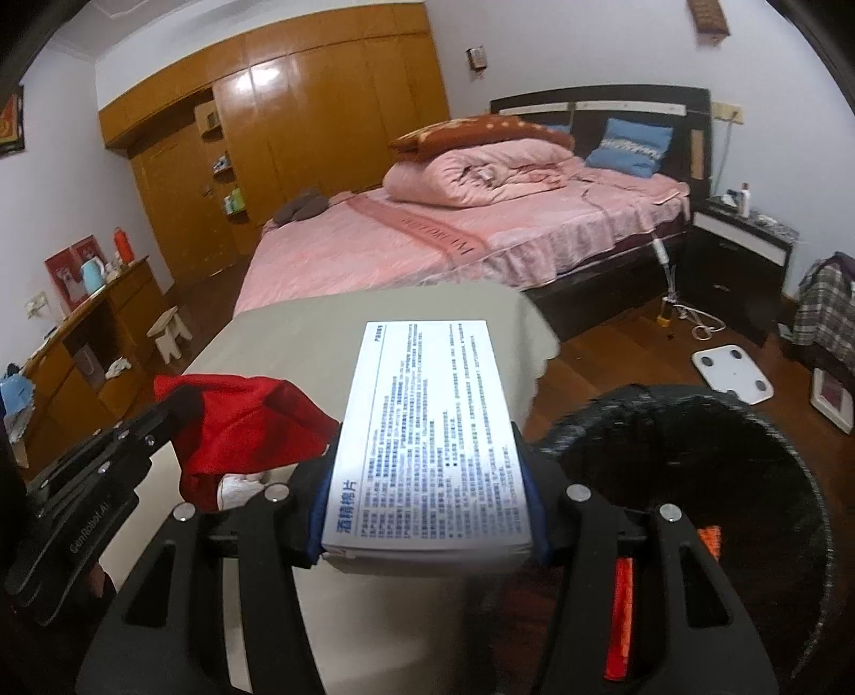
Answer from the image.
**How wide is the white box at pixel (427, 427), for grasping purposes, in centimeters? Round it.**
5 centimeters

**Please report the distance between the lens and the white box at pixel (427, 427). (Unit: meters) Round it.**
0.10 meters

